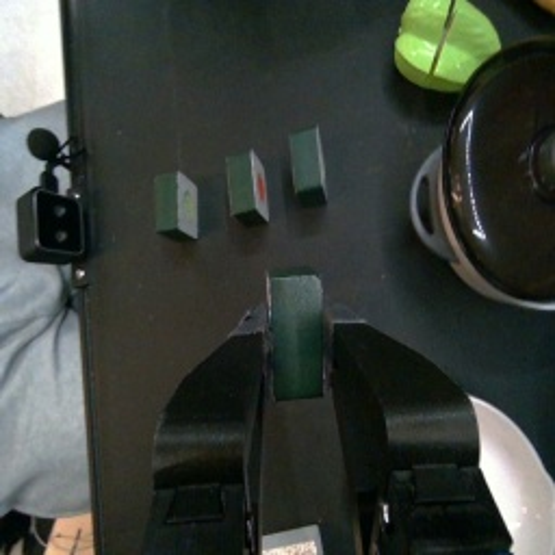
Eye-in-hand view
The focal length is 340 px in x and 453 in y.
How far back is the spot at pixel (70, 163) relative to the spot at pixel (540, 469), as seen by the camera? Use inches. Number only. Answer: 5.1
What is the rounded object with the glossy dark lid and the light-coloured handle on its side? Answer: It appears to be a lidded cooking pot.
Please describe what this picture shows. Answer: A black gripper is holding a small block above a dark table, on which there are several similar blocks, a lidded pot, a white dish and a bright green object resembling a starfruit.
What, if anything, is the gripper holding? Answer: The gripper is holding a dark green rectangular block between its jaws.
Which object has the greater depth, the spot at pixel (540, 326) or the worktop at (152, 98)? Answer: worktop at (152, 98)
